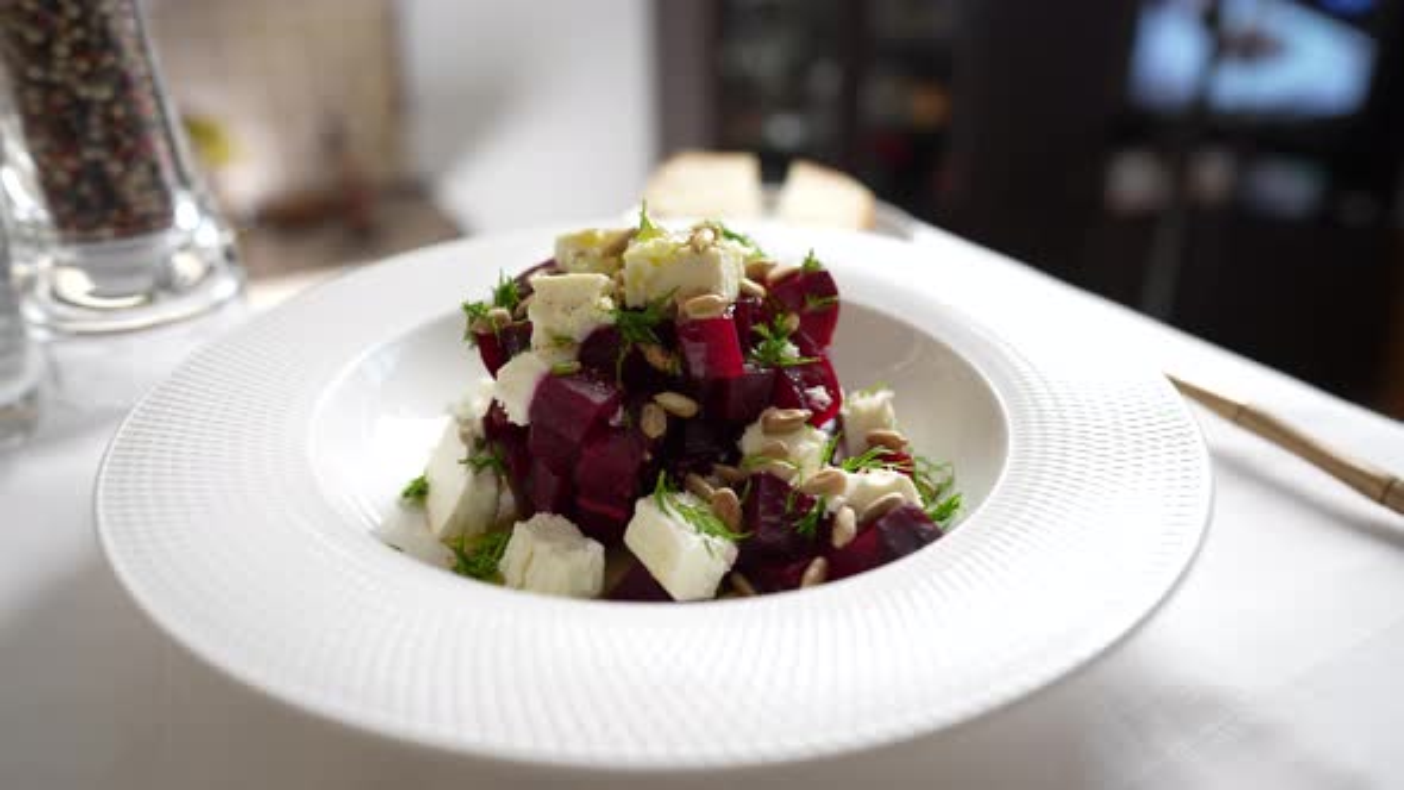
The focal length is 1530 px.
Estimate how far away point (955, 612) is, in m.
0.320
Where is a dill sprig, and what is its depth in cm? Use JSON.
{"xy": [691, 512], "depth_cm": 36.5}
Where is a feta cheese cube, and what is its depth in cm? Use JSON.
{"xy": [681, 270], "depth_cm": 38.4}
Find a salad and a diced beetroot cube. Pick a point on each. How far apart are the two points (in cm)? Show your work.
Salad: pixel (669, 431), depth ≈ 39.4 cm
Diced beetroot cube: pixel (884, 541), depth ≈ 35.6 cm
Offset across the image ≈ 5.6 cm
Depth offset = 39.4 − 35.6 = 3.8 cm
Distance = √(offset across the image² + depth offset²) = √(5.6² + 3.8²) = 6.8 cm
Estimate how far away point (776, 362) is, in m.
0.396
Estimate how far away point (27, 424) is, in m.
0.488
